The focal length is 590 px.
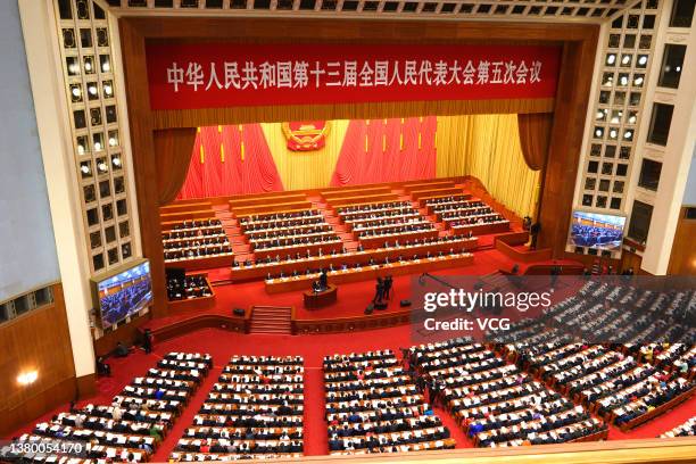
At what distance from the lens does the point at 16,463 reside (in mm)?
9438

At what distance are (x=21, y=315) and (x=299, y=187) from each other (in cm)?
1384

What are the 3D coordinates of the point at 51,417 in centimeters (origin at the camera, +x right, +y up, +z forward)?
(-574, -360, 1144)

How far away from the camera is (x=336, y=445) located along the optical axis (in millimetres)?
10180

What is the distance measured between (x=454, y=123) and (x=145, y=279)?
15.3 m

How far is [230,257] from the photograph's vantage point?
59.5 feet

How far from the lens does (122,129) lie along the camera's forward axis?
532 inches

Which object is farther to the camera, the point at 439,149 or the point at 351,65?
the point at 439,149

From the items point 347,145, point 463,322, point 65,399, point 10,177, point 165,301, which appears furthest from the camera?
point 347,145

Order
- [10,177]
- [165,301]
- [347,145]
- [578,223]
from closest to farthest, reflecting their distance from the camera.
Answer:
[10,177]
[165,301]
[578,223]
[347,145]

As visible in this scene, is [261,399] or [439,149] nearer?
[261,399]

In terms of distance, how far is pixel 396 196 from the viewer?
23844 mm

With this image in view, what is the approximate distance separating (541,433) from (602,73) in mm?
11373

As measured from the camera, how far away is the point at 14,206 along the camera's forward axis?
34.1ft

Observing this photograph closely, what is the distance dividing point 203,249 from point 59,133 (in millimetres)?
7810

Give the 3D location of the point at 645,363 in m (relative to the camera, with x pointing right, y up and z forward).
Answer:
(6.78, -3.00, 13.48)

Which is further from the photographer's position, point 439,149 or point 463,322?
point 439,149

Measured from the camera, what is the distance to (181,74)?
46.4 ft

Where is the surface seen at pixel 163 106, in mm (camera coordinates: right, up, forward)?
(-4428, 3011, 14156)

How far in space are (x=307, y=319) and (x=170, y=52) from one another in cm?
739

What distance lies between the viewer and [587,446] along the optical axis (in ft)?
5.14

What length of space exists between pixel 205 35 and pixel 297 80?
2538 millimetres

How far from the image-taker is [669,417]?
1158 cm
